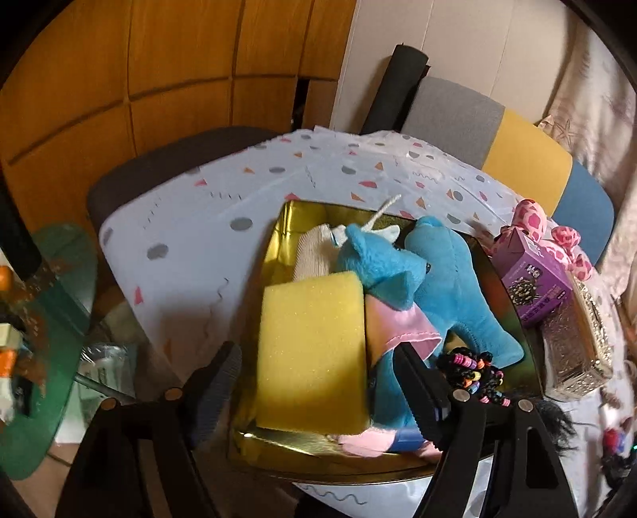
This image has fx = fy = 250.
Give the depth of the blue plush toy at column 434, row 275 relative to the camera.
8.3 inches
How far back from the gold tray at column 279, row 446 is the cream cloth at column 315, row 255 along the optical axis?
2.0 inches
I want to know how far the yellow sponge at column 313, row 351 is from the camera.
5.7 inches
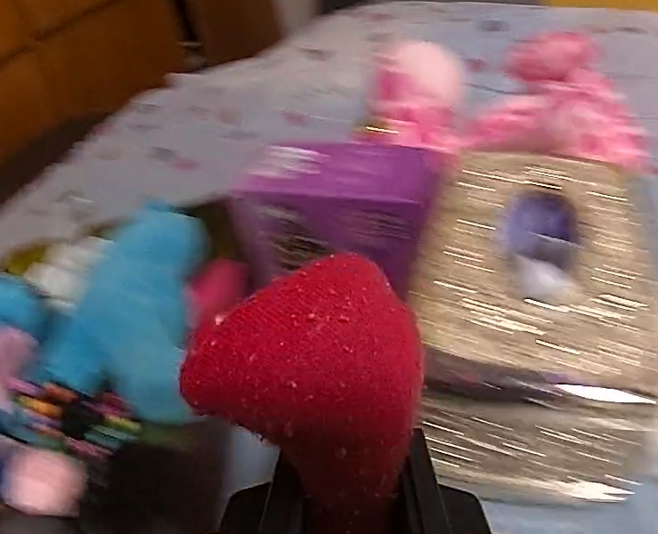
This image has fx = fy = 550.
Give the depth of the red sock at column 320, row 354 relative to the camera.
3.9 inches
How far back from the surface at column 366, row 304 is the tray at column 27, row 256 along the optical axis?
14.7 inches
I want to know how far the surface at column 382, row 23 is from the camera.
33.5 inches
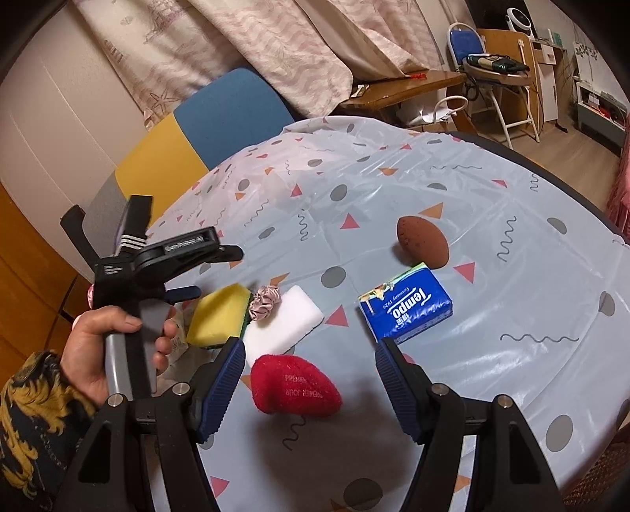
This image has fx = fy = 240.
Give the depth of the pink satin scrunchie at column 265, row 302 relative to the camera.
9.7 inches
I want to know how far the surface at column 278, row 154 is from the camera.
20.2 inches
